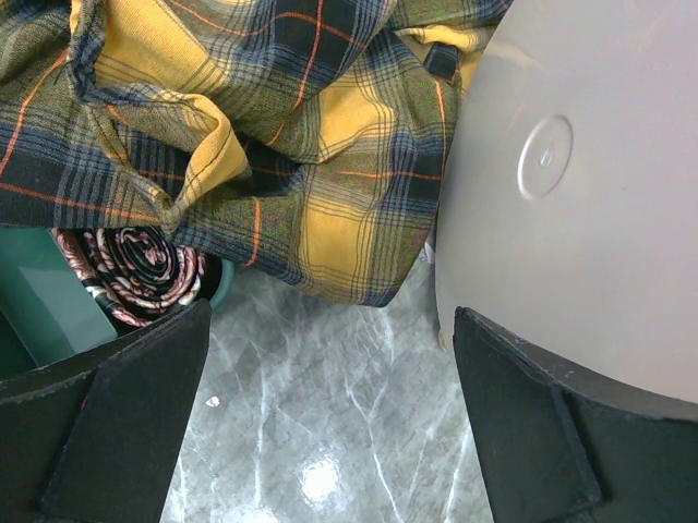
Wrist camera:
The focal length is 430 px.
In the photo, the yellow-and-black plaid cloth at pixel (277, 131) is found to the left of the gripper.
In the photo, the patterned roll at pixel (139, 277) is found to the left of the gripper.
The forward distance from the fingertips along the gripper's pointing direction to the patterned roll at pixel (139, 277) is 5.5 centimeters.
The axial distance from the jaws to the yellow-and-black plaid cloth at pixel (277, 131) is 9.9 centimeters.
